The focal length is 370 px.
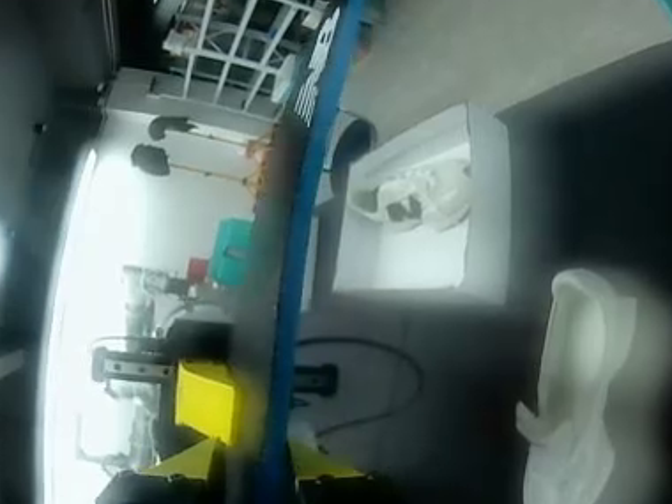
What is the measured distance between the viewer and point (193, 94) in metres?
4.422

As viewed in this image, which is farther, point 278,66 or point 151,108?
point 151,108

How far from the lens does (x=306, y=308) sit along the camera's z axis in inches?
44.91

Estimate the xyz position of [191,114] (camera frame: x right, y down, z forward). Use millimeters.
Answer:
(-1791, -1869, 4416)

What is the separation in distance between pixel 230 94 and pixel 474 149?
4.831 m

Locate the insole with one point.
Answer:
(305,140)

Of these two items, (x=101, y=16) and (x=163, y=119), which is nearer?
(x=101, y=16)

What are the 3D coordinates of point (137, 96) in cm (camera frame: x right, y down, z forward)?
(-251.3, -219.1, 418.6)

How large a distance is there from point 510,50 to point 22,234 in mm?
5107

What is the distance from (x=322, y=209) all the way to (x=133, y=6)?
4553 mm

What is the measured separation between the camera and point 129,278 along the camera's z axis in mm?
1508

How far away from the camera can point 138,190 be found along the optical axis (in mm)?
4085

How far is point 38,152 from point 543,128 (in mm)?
5160

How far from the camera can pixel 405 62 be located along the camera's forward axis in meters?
2.345

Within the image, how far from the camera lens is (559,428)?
0.235 meters

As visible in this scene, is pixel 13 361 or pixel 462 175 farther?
pixel 13 361

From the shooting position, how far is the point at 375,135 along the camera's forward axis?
1.554 m

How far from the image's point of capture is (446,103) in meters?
1.886
